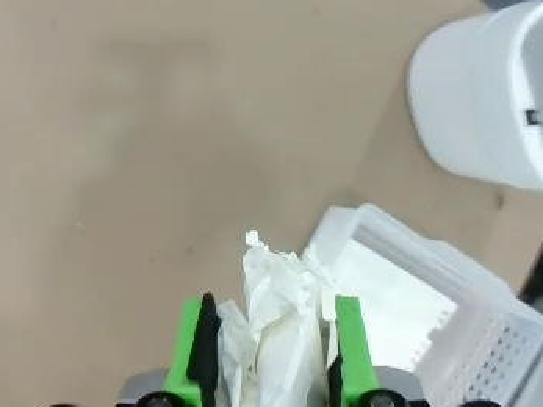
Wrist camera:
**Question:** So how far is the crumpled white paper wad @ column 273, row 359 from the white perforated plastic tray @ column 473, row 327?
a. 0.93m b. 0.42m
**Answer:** b

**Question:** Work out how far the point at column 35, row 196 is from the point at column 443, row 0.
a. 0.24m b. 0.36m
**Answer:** b

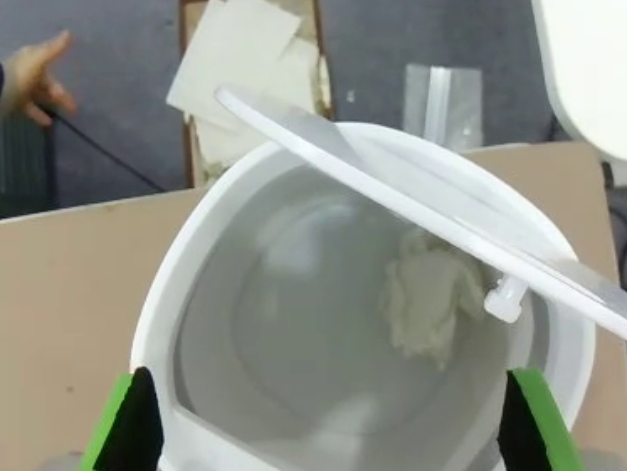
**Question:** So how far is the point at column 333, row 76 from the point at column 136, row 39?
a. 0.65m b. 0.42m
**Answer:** b

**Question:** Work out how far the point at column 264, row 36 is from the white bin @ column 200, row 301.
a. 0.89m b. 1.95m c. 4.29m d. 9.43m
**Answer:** a

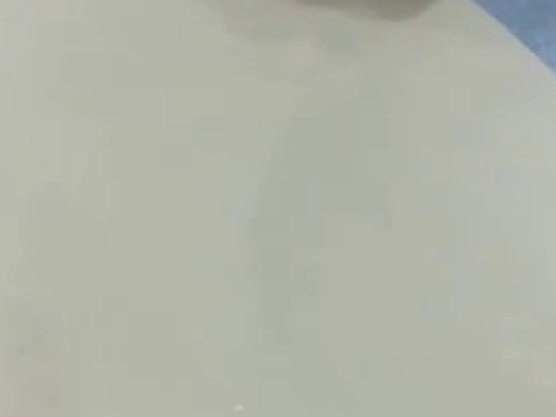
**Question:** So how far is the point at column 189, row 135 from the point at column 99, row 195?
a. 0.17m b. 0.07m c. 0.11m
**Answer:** b

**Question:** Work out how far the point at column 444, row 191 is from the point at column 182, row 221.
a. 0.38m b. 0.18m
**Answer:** b

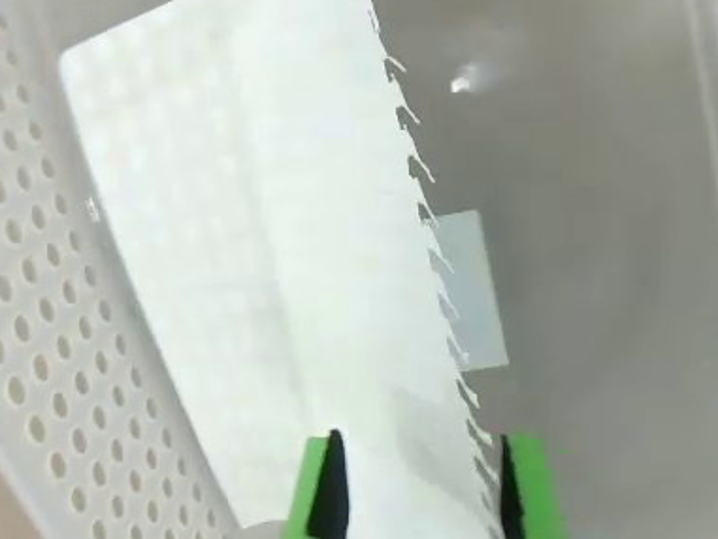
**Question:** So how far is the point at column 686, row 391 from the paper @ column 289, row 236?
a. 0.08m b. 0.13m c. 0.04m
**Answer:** b

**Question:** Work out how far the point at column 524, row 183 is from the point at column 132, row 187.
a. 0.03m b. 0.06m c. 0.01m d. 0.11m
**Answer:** d

